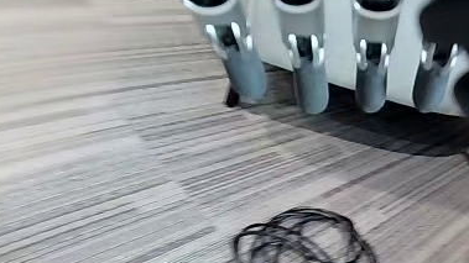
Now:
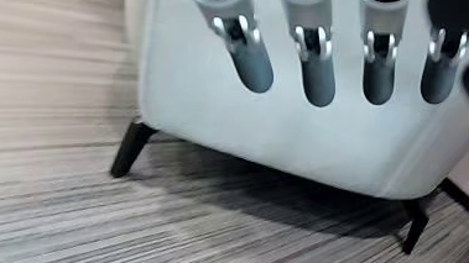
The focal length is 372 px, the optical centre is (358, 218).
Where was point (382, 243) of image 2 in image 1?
[452, 161]
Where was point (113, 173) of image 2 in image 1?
[227, 103]
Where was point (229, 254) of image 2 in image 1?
[324, 171]
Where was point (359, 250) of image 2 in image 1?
[431, 167]
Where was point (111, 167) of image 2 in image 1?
[226, 98]
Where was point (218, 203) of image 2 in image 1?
[309, 126]
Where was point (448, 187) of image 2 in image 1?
out of view
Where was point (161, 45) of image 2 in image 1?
out of view
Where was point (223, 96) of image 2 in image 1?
hidden
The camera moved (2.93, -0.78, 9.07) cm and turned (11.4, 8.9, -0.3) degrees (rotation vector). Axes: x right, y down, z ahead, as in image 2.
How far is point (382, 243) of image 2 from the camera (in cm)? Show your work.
In image 1: (452, 161)
Lens distortion: small
Without the rotation = (452, 161) rotated by (-11.4, -8.9, 0.3) degrees = (392, 236)
Parallax in x = 392 − 382 = 10 px
Pixels from centre = 392 − 358 = 34 px
Depth = (focal length × move right − pixels from centre × move ahead) / parallax = (372 × 2.93 − 34 × 9.07) / 10 = (1089.96 − 308.38) / 10 = 781.58 / 10 = 78.2 cm
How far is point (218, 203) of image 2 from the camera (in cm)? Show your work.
In image 1: (309, 126)
Lens distortion: small
Without the rotation = (309, 126) rotated by (-11.4, -8.9, 0.3) degrees = (251, 200)
Parallax in x = 251 − 218 = 33 px
Pixels from centre = 251 − 358 = -107 px
Depth = (focal length × move right − pixels from centre × move ahead) / parallax = (372 × 2.93 − (-107) × 9.07) / 33 = (1089.96 − (-970.49)) / 33 = 2060.45 / 33 = 62.4 cm
